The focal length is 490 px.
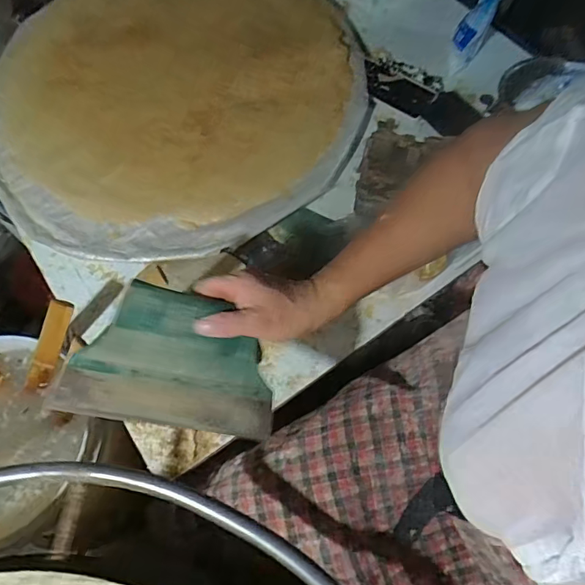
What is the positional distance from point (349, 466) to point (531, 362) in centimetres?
31.4

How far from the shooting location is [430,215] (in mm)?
462

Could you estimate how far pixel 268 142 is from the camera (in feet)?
2.628

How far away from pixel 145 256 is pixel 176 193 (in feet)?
0.396

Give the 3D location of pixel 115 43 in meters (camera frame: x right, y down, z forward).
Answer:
(-0.321, -0.450, 0.869)

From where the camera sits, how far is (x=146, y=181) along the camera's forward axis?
2.598 ft

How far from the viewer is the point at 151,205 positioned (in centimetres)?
78.7

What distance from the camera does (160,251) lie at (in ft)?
2.439

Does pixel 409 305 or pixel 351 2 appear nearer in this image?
pixel 409 305

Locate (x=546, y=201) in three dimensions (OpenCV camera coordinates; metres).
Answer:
(0.139, -0.050, 0.274)

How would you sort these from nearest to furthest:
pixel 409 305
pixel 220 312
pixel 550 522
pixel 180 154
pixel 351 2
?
1. pixel 550 522
2. pixel 220 312
3. pixel 409 305
4. pixel 180 154
5. pixel 351 2

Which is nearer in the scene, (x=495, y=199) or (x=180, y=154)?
(x=495, y=199)

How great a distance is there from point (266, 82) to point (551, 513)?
0.770m

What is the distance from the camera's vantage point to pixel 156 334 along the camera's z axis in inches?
17.31

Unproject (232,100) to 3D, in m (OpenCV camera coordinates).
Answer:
(-0.105, -0.336, 0.851)

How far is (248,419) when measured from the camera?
474mm

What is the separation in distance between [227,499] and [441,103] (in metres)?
0.743

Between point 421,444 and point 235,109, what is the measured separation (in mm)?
621

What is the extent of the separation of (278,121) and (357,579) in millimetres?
669

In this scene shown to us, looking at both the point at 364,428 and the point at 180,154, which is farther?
the point at 180,154

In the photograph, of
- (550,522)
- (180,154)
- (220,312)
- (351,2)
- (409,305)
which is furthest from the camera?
(351,2)

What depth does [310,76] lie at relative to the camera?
32.97 inches

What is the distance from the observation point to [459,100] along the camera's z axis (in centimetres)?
89.3
